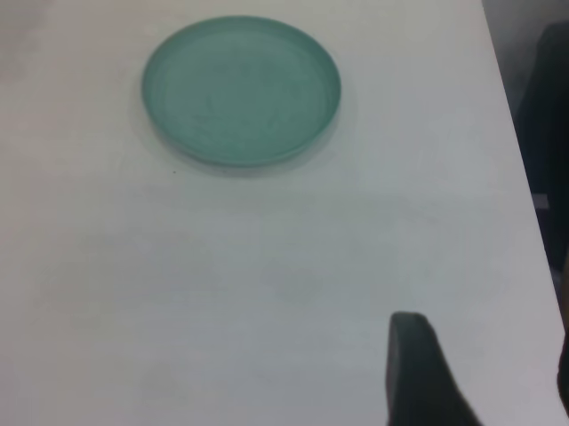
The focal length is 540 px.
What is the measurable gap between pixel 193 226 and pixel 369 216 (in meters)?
0.161

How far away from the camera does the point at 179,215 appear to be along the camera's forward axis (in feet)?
1.614

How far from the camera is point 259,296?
0.455 metres

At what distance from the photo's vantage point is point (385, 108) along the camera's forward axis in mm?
567

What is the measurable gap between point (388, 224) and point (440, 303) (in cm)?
8.4

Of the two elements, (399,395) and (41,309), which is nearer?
(399,395)

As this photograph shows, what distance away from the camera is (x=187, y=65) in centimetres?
57.5

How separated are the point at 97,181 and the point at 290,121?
19.5cm

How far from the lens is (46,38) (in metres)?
0.595

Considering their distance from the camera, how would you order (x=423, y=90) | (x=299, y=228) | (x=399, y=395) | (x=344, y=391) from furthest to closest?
(x=423, y=90), (x=299, y=228), (x=344, y=391), (x=399, y=395)

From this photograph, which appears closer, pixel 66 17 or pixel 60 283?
pixel 60 283

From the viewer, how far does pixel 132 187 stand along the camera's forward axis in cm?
50.4

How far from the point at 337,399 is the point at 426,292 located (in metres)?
0.121

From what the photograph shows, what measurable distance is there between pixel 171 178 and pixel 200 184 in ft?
0.093

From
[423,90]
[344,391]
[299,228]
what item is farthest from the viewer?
[423,90]

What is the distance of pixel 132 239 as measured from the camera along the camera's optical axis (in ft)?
1.565

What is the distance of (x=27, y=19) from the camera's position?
60.9cm

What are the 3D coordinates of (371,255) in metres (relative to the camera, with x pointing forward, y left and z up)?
(0.480, -0.081, -0.033)

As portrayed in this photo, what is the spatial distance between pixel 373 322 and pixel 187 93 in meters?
0.295

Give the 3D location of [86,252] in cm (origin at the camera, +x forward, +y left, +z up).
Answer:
(46.8, 16.6, -3.0)

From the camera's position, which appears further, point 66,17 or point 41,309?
point 66,17

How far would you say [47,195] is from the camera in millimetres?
495

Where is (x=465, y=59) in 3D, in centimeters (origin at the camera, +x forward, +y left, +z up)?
(61.1, -20.8, 17.8)
